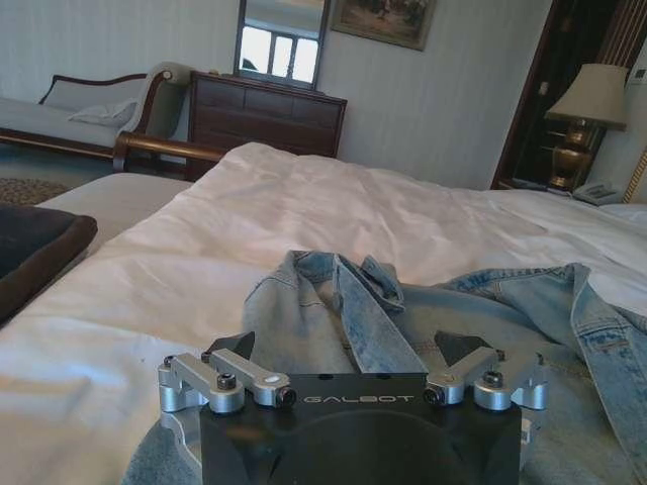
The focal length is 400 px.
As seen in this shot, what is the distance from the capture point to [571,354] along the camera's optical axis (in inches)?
20.03

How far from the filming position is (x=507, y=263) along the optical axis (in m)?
0.828

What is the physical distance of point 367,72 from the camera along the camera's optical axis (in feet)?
11.321

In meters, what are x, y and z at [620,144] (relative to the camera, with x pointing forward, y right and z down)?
(2.393, 1.791, -0.618)

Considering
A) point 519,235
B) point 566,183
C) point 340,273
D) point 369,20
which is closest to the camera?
point 340,273

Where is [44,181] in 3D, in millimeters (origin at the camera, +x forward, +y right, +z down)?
(2673, -1884, -444)

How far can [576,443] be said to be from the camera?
0.371m

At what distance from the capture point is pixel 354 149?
3677 millimetres

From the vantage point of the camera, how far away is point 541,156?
11.802 ft

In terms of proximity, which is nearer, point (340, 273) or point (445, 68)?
point (340, 273)

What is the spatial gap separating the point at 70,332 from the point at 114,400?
0.084m

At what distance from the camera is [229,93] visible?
297.1cm

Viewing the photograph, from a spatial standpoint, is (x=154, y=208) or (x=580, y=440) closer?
(x=580, y=440)

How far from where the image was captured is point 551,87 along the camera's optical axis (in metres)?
3.419

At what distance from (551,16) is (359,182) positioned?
3.195m

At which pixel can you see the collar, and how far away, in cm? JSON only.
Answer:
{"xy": [354, 293], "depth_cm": 34.3}

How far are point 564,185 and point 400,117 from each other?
5.216 ft

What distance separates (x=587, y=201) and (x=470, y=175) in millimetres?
1707
